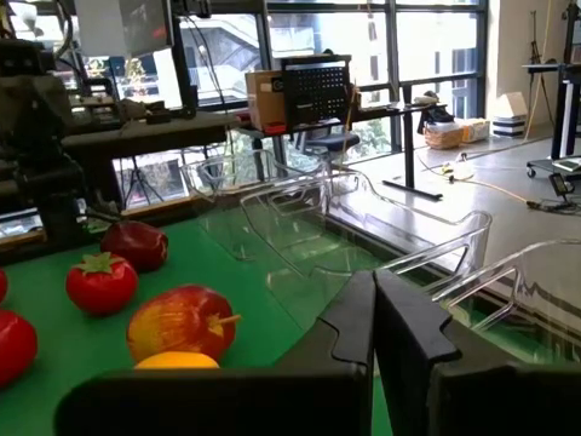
Operator: If you were aiming the camera, would you swing it left or right to put the orange-yellow fruit near (172, 359) dead centre? Format: JSON
Robot: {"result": "left"}
Operator: Which sideways direction, right or left, would bring the gripper nearer to the orange-yellow fruit near (172, 359) as the camera sees it? Format: JSON
Robot: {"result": "left"}
Operator: When rendering a z-buffer whose values increase with distance from the camera, which has the smaller value, the red tomato near (99, 279) or the orange-yellow fruit near (172, 359)? Format: JSON
Robot: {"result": "the orange-yellow fruit"}
